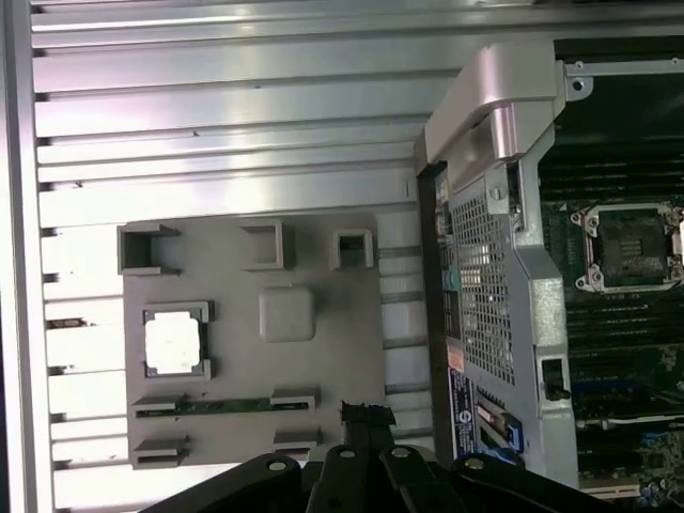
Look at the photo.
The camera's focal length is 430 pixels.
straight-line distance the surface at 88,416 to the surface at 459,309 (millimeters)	323
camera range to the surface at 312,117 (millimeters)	376
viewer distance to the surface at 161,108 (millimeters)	371
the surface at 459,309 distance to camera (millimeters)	318
